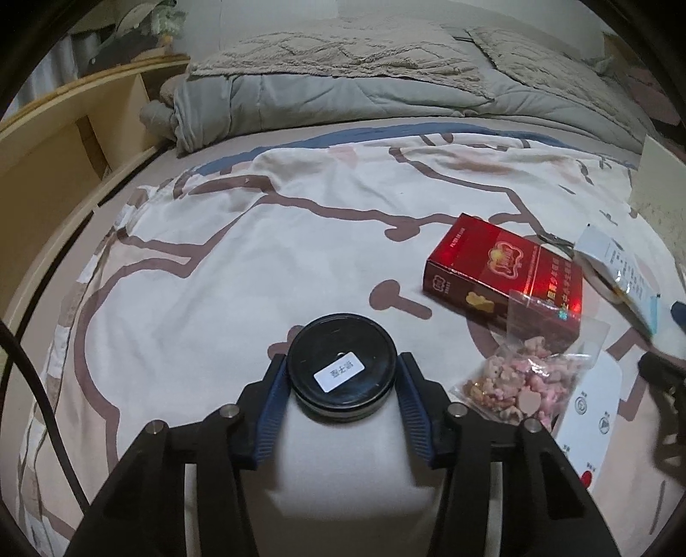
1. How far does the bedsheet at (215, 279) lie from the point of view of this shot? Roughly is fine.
around 6 inches
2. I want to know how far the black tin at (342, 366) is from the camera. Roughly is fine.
around 4 inches
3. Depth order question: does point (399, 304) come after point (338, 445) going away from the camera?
yes
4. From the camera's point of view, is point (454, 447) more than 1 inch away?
yes
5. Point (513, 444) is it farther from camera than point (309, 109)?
no
